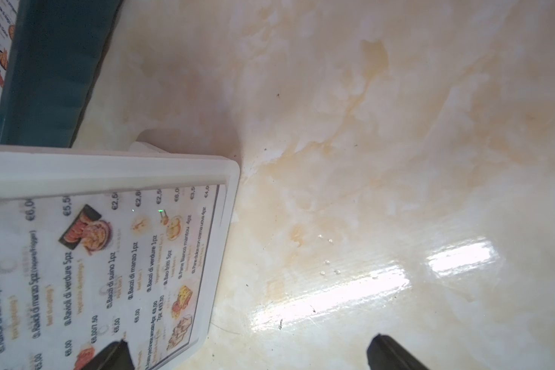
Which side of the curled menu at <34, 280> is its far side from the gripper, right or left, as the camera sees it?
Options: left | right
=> left
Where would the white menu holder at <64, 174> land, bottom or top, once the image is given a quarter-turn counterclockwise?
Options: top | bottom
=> bottom
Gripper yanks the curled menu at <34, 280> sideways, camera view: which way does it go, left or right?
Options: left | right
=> right
